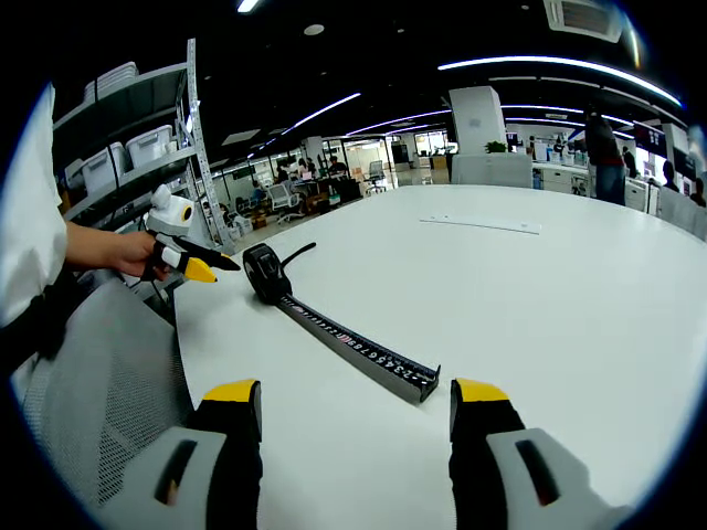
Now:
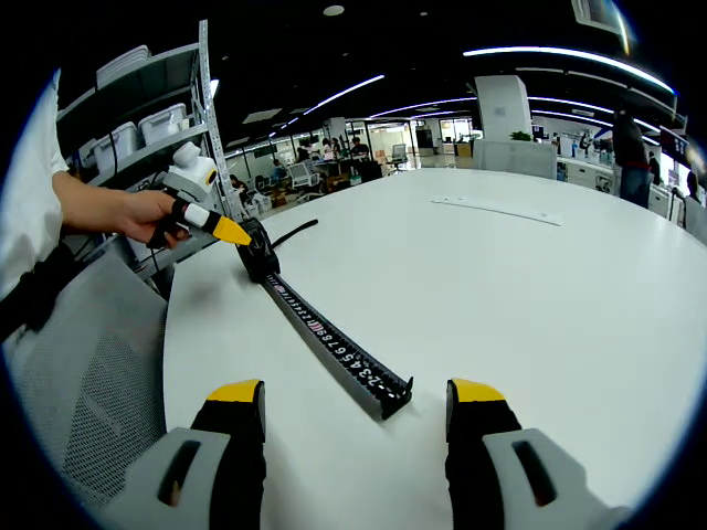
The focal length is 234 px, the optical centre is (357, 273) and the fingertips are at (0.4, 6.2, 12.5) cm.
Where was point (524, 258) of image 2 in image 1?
[511, 267]
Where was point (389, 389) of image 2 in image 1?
[422, 378]
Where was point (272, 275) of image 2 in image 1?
[286, 297]
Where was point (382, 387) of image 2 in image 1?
[415, 377]
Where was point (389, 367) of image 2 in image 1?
[417, 361]
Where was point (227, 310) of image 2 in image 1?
[243, 332]
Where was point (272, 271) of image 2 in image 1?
[285, 292]
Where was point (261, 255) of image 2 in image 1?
[275, 278]
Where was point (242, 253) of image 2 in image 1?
[252, 278]
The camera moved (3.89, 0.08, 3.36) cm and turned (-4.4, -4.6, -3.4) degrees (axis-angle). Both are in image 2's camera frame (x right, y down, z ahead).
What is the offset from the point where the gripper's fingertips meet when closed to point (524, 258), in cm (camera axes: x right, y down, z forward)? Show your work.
Match in image 1: (511, 267)
Lens distortion: too large to triangulate
Depth ≈ 23.8 cm
Right of the camera ≈ 20.8 cm
Down from the camera ≈ -1.8 cm
Offset = (right, down, depth) - fingertips = (20.8, -1.8, 23.8) - (0.4, 6.2, 12.5) = (20.4, -8.0, 11.3) cm
Would the fingertips close on that exact spot? no
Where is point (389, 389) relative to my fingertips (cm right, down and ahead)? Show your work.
Match in image 1: (422, 378)
Lens distortion: too large to triangulate
Depth ≈ 12.8 cm
Right of the camera ≈ 1.9 cm
Down from the camera ≈ 7.0 cm
Offset = (right, down, depth) - fingertips = (1.9, 7.0, 12.8) - (0.4, 6.2, 12.5) = (1.5, 0.8, 0.3) cm
Would the fingertips close on that exact spot? yes
